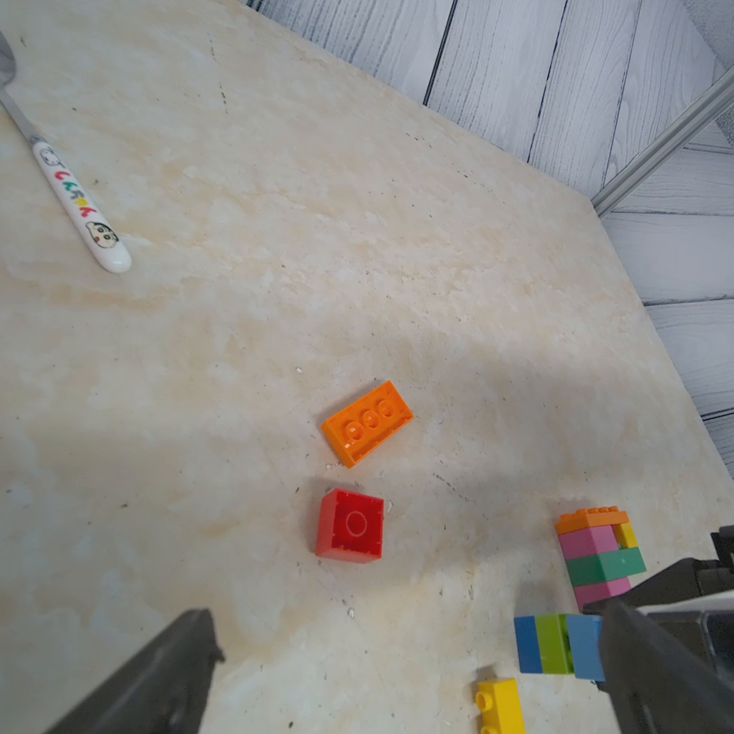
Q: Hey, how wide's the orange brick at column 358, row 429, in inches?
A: around 1.2 in
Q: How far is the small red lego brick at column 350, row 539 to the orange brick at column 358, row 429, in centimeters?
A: around 6.7 cm
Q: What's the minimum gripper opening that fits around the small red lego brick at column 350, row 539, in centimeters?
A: around 3.6 cm
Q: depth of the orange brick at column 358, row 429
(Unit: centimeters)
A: around 26.7 cm
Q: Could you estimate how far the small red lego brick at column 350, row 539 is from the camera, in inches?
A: around 8.8 in
